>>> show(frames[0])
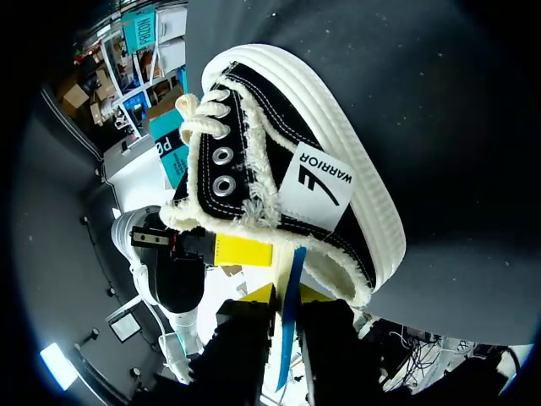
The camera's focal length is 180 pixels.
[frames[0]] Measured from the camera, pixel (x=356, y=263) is 8.8 cm away.
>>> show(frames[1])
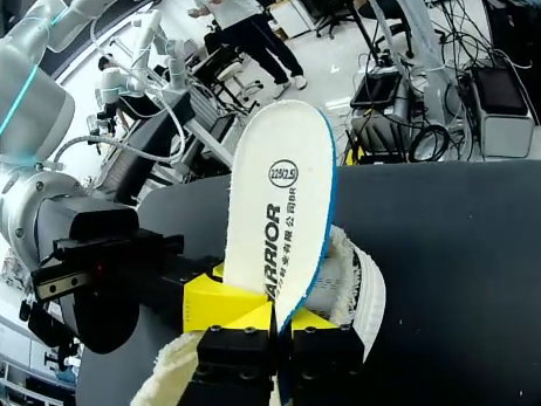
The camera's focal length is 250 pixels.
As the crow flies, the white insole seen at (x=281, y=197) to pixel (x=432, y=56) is 95.9 cm.
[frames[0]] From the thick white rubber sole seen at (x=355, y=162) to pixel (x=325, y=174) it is 2.3 cm.
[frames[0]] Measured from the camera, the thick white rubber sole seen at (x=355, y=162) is 9.3 cm away.
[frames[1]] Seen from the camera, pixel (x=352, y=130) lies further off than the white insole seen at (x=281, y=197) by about 90.0 cm.
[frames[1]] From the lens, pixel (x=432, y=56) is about 64.6 cm away.
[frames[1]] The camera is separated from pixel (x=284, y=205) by 11.2 cm.
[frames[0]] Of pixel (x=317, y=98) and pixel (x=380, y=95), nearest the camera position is pixel (x=380, y=95).
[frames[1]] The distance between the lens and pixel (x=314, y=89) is 200.7 cm.
